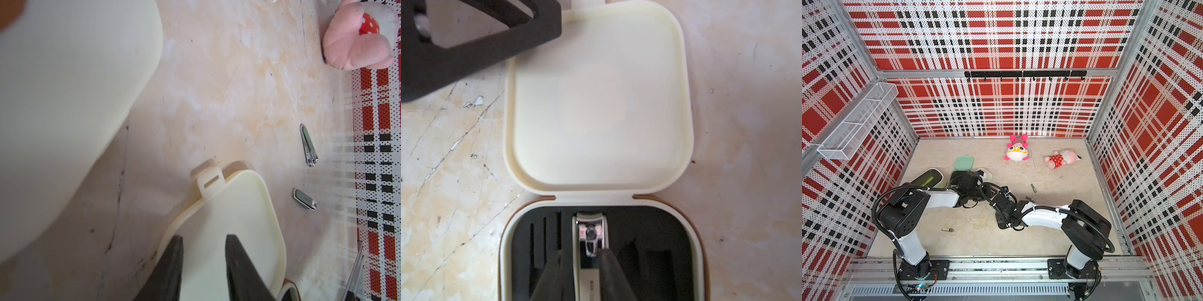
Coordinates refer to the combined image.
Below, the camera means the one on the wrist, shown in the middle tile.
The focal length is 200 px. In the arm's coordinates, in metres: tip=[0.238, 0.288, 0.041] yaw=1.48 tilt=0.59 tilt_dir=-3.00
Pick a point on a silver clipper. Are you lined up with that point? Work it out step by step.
Silver clipper: at (590, 233)
Going straight down, the gripper lands at: (584, 252)
Error right in the picture ≈ 0.003 m
Error up in the picture ≈ 0.010 m
Picture right, in the arm's axes = (cos(yaw), sin(yaw)) = (cos(1.48), sin(1.48)) = (0.091, 0.996)
Picture up, in the arm's axes = (-sin(yaw), cos(yaw)) = (-0.996, 0.091)
Move = error right × picture right + error up × picture up = 0.003 × (0.091, 0.996) + 0.010 × (-0.996, 0.091) = (-0.010, 0.004) m
Target = tip + move = (0.238, 0.288) + (-0.010, 0.004) = (0.228, 0.292) m
Length of the move = √((-0.010)² + 0.004²) = 0.011 m
Lined up (within 0.02 m)? 0.011 < 0.02, so yes
